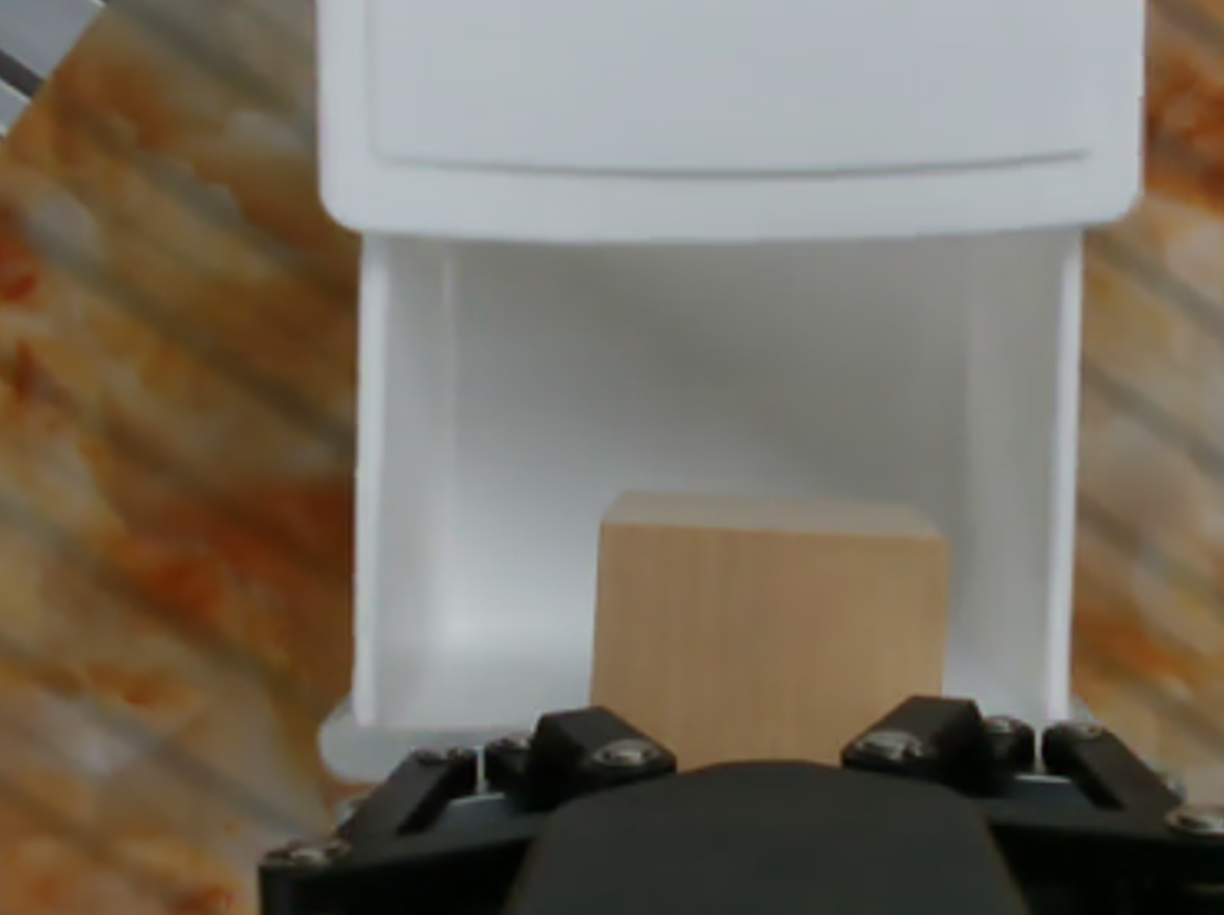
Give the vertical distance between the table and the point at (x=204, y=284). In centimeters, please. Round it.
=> It's 0 centimetres up.
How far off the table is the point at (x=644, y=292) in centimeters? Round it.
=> It's 10 centimetres up.
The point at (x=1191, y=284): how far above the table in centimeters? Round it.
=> It's 0 centimetres up.
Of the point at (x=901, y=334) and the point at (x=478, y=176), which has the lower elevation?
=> The point at (x=901, y=334) is lower.
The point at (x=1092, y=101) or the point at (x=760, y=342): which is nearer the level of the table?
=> It's the point at (x=760, y=342).
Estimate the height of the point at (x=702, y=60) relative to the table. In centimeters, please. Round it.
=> Its height is 20 centimetres.
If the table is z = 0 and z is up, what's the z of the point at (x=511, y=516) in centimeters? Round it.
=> Its height is 10 centimetres.
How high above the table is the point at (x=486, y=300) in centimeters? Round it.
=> Its height is 10 centimetres.
